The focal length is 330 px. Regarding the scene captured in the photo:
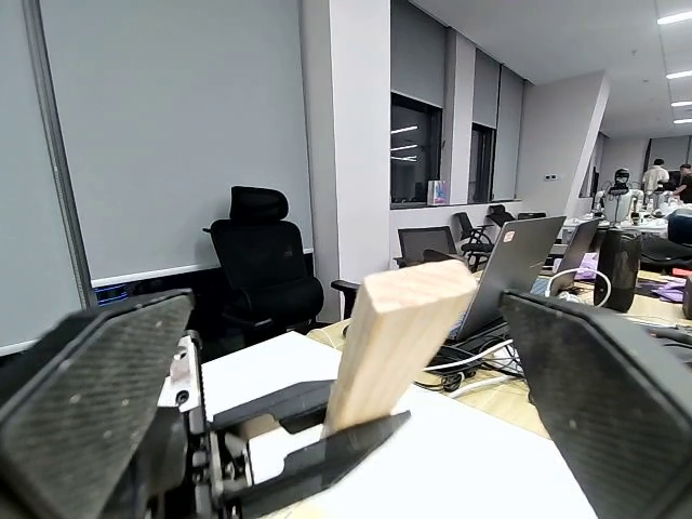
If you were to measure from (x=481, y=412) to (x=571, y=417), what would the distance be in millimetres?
457

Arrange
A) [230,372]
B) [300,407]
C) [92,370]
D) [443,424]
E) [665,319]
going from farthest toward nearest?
[665,319] > [230,372] > [443,424] > [300,407] > [92,370]

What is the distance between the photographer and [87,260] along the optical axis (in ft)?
4.005

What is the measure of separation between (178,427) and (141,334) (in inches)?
2.72

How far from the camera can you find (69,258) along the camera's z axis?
1.173 m

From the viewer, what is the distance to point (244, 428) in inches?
5.61

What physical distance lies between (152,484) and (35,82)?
1473 millimetres

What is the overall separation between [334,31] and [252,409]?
1746 mm

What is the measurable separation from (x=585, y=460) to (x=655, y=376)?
0.024m

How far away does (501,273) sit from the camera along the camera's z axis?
0.623 meters

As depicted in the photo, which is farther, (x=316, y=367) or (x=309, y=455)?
(x=316, y=367)

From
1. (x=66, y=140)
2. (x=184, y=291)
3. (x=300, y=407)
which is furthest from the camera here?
(x=66, y=140)

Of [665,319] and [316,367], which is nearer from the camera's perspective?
[316,367]

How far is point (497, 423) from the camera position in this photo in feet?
1.451

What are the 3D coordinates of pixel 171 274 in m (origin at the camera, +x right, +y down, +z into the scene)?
(-0.752, -0.019, 1.414)

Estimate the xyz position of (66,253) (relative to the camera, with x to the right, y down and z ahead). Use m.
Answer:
(-0.995, -0.089, 1.165)

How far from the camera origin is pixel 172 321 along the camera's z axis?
7.9 cm

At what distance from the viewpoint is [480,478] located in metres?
0.357

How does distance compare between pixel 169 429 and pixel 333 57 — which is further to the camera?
pixel 333 57

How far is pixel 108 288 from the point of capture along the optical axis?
1.280 meters

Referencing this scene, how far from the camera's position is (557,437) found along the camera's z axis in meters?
0.070

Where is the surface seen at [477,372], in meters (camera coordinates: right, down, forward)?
(0.232, 0.166, 0.580)

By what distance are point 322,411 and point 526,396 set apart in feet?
1.609
